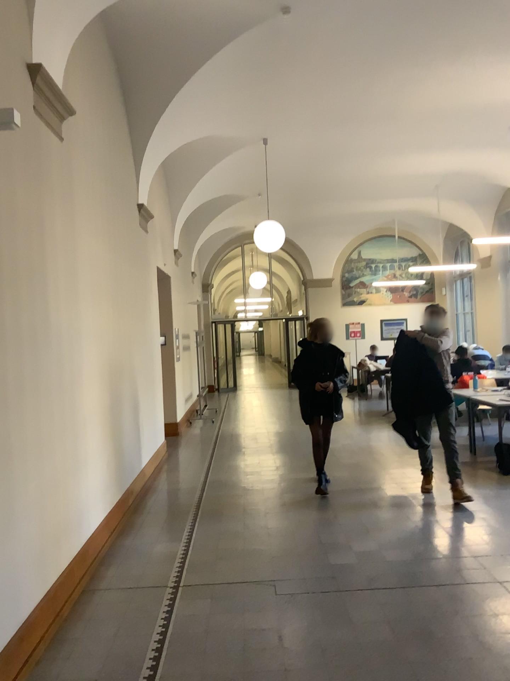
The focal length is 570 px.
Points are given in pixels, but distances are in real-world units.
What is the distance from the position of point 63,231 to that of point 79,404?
46.7 inches

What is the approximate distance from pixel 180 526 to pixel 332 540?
51.0 inches

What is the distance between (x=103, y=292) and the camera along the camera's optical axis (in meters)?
4.80

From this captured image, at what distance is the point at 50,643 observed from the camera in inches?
120

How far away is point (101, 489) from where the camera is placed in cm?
452

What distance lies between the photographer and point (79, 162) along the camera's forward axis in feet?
14.1

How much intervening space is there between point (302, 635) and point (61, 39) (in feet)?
12.5

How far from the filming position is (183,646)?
116 inches

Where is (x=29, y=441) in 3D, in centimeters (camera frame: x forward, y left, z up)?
(300, 119, -57)

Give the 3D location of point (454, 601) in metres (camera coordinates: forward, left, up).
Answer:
(3.30, -1.17, -1.56)

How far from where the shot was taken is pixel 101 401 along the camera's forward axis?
4.58m

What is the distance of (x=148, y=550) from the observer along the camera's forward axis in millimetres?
4273

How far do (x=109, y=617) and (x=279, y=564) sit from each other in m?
1.21

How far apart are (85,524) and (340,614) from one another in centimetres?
188

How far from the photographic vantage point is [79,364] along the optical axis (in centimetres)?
399

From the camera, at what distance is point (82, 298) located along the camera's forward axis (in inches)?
162

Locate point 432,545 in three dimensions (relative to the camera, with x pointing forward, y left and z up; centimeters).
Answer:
(412, -131, -155)
